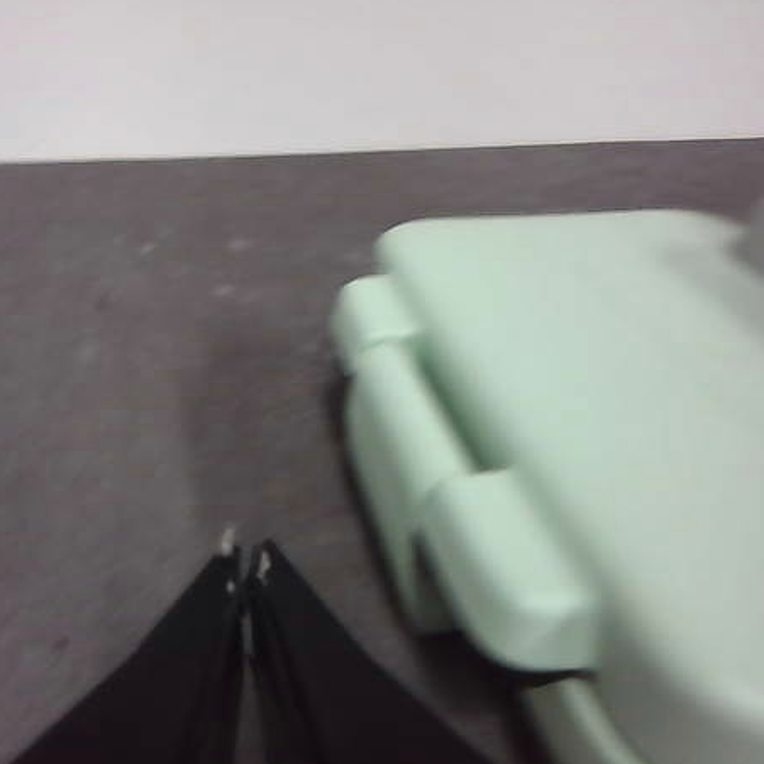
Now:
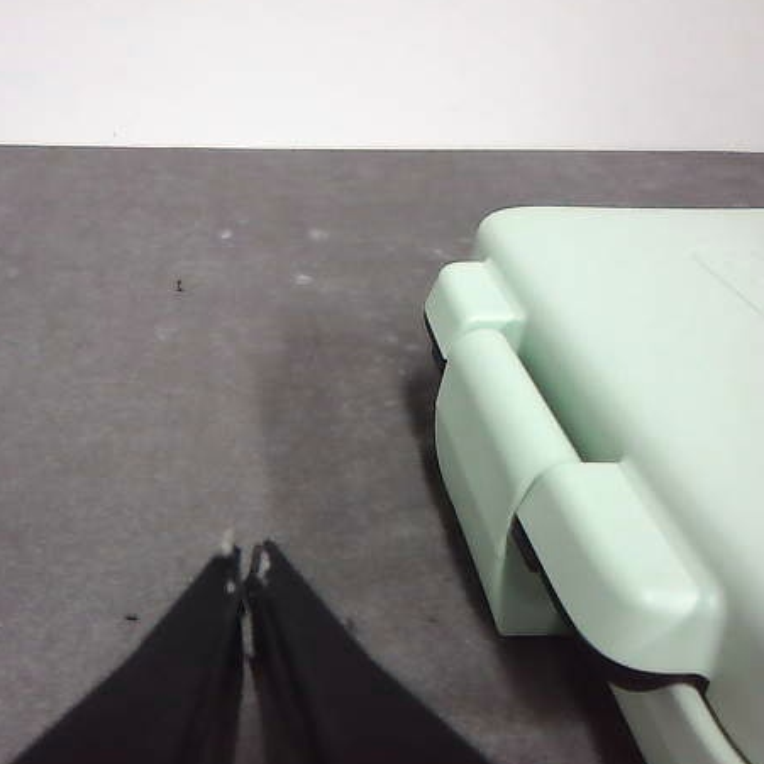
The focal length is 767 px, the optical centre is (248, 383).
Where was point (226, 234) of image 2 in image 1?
[146, 249]
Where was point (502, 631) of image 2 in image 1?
[416, 630]
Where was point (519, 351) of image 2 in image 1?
[420, 363]
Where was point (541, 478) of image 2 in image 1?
[435, 491]
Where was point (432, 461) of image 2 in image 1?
[350, 469]
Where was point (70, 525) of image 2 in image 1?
out of view
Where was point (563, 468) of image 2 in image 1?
[454, 480]
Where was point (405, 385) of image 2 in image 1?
[325, 393]
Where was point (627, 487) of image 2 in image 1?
[513, 493]
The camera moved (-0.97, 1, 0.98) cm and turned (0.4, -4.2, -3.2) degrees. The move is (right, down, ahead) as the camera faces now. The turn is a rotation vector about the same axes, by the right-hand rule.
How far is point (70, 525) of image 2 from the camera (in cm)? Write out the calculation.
In image 1: out of view, so can't triangulate
Depth ≈ 28.9 cm
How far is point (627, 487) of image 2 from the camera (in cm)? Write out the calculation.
In image 1: (513, 493)
Lens distortion: small
Corrected for the turn = (513, 493) rotated by (-0.4, 4.2, 3.2) degrees = (571, 518)
Shift in x = 571 − 627 = -56 px
Pixels from centre = 571 − 248 = 323 px
Depth = (focal length × move right − pixels from centre × move ahead) / shift = (767 × (-0.97) − 323 × 0.98) / (-56) = (-743.99 − 316.54) / (-56) = -1060.53 / (-56) = 18.9 cm
